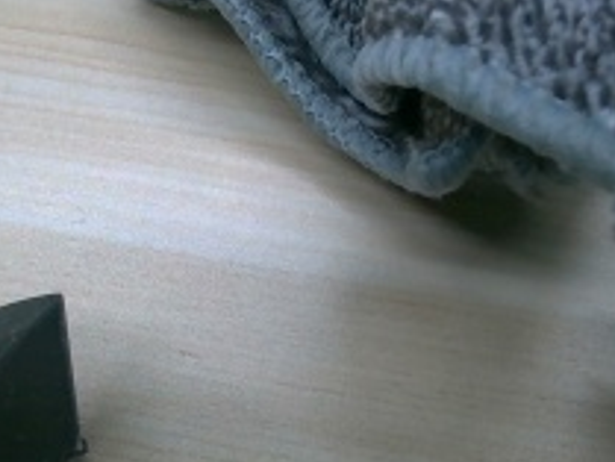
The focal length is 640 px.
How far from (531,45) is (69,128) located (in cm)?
9.5

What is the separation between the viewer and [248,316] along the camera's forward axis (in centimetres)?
10.8

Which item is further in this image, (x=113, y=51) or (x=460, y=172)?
(x=113, y=51)

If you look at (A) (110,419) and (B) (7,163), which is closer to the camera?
(A) (110,419)

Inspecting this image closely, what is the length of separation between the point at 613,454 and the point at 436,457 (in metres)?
0.028

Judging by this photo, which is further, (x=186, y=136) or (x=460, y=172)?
(x=186, y=136)

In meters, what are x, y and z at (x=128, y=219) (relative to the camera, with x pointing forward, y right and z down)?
(0.118, -0.033, -0.002)

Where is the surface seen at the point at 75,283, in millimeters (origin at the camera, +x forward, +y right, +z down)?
(111, -41, 9)

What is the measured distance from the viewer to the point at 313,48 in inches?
4.61

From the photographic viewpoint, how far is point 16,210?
0.390ft

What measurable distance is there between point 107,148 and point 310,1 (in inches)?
1.89

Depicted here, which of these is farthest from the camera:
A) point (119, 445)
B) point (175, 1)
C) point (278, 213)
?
point (175, 1)

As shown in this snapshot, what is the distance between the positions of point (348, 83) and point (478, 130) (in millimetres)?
42

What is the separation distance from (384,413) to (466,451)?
0.014 m

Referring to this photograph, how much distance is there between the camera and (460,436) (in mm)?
98

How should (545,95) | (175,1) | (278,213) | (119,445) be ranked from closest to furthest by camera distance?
(545,95), (119,445), (278,213), (175,1)

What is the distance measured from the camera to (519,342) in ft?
0.348

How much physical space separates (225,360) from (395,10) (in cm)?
5.9

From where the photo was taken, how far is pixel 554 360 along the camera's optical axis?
0.105m

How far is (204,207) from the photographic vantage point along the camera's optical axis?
0.392 feet

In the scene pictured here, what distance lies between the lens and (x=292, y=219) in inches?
4.66

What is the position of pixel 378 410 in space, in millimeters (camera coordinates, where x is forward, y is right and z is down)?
(100, 11, 29)

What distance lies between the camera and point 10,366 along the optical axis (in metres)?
0.069
